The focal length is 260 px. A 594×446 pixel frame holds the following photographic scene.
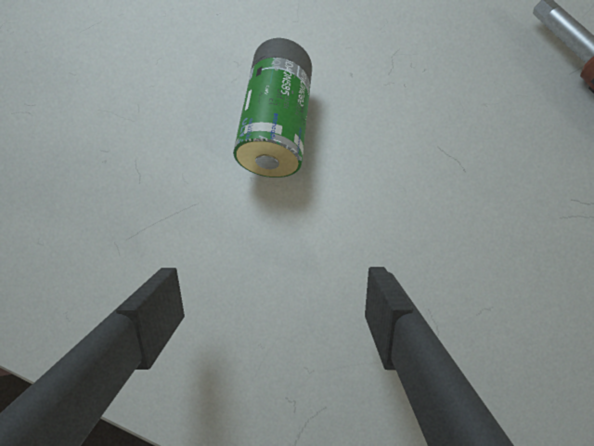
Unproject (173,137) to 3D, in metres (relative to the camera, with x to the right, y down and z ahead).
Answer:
(-0.077, -0.053, 0.159)

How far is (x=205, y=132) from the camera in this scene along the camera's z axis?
0.157 meters

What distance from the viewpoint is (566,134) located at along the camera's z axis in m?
0.125

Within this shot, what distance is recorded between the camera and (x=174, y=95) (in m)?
0.171

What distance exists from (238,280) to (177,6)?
0.226 metres

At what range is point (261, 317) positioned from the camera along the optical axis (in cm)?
11.5

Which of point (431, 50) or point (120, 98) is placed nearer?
point (431, 50)

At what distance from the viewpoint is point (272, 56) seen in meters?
0.124

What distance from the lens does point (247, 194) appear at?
138mm

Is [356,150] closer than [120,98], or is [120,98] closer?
[356,150]

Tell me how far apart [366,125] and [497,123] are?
0.066 metres

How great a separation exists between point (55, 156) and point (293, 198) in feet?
0.531

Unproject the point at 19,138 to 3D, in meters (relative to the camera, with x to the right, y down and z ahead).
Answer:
(-0.192, -0.058, 0.177)

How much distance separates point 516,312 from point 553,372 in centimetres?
2.2

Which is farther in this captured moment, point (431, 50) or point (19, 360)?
point (431, 50)

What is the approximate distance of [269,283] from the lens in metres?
0.120

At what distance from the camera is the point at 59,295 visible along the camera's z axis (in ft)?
0.435
